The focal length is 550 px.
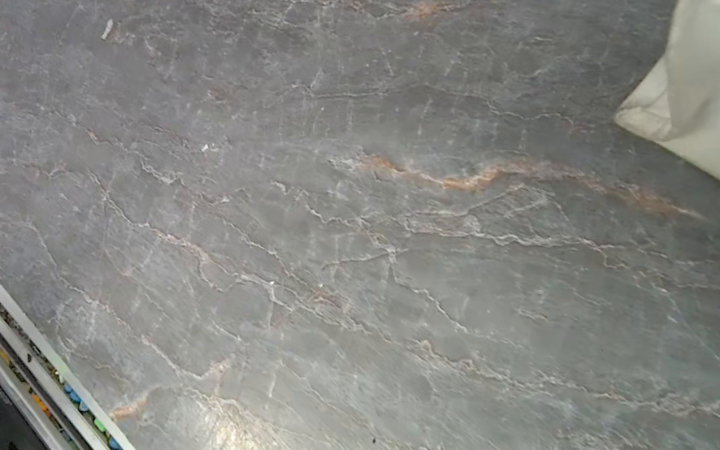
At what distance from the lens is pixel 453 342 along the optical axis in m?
0.33

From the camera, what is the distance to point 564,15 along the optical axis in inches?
13.79

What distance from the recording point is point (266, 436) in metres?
0.34

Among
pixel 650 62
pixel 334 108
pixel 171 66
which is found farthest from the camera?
pixel 171 66

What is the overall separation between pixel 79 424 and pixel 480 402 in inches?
11.50

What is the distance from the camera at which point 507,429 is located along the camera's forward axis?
31.2 centimetres

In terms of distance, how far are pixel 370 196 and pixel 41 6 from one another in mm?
376

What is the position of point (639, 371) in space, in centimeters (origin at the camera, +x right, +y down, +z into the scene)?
(12.8, 6.6, 30.6)

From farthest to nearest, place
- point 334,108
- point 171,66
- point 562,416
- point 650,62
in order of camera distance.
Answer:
point 171,66 → point 334,108 → point 650,62 → point 562,416

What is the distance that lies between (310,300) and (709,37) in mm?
220

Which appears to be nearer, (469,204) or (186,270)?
(469,204)

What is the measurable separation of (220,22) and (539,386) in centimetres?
31.4

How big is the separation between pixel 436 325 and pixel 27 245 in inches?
13.24

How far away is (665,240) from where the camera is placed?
1.037 feet

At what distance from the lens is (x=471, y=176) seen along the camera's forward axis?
343 mm

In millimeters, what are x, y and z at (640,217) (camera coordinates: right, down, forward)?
(135, -4, 320)

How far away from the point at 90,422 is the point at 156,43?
11.43 inches

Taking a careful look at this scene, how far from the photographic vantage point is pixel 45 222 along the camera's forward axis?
41.7cm

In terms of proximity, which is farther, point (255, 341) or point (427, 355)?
point (255, 341)

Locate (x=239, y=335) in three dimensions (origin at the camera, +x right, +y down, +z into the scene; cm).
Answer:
(-8.1, 6.8, 35.6)

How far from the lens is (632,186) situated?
1.063ft

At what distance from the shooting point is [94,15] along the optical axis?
450 mm

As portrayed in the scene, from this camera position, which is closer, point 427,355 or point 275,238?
point 427,355
